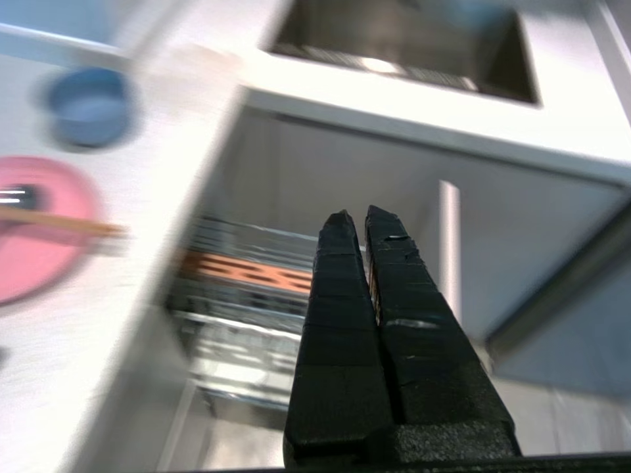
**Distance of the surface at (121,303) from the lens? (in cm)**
Around 46.0 centimeters

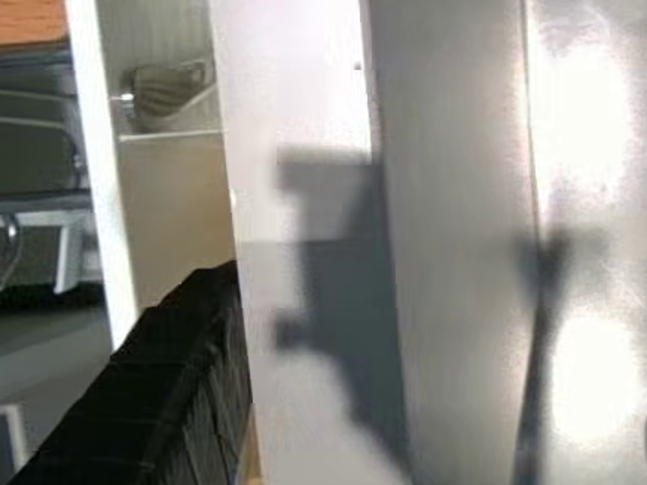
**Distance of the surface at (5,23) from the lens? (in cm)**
Around 38.0 centimeters

